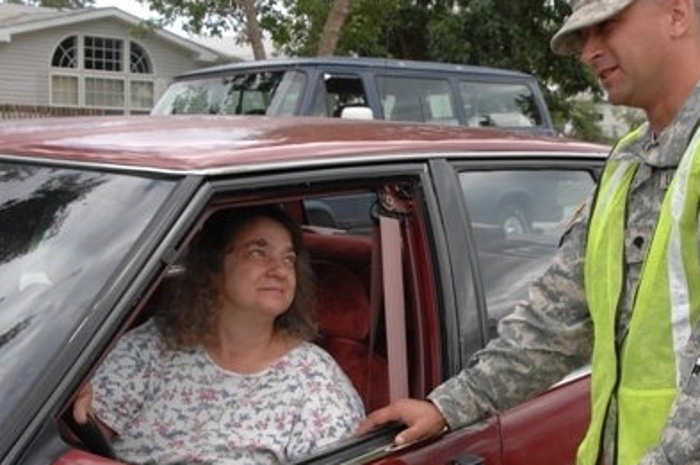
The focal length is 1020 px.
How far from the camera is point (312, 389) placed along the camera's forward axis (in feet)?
8.00

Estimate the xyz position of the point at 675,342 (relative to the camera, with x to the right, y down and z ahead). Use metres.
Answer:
(0.58, 0.20, 1.79)

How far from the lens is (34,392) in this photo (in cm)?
166

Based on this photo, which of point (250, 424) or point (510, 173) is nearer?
point (250, 424)

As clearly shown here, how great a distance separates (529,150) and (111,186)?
1.33m

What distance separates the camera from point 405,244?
249 centimetres

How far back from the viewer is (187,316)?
2592 mm

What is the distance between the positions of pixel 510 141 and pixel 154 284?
1354 mm

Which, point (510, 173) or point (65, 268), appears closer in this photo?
point (65, 268)

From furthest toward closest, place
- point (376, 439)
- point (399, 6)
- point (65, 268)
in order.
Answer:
point (399, 6) → point (376, 439) → point (65, 268)

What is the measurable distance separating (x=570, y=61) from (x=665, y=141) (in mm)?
20736

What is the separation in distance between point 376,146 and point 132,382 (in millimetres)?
840

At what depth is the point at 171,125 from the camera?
8.21 feet

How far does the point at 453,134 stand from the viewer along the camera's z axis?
110 inches

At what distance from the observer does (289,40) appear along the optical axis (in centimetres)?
1925

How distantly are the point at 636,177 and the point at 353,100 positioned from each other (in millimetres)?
6701

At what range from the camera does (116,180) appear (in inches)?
78.4

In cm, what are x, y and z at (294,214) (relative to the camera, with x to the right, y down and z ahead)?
(-18, -6, 332)

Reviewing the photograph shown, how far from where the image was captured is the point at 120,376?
8.36 feet

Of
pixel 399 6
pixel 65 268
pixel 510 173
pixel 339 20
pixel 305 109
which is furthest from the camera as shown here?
pixel 399 6

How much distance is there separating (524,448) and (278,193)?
3.03 feet

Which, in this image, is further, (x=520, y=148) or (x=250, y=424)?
(x=520, y=148)

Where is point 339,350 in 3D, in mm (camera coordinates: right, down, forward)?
(-29, 323, 2818)
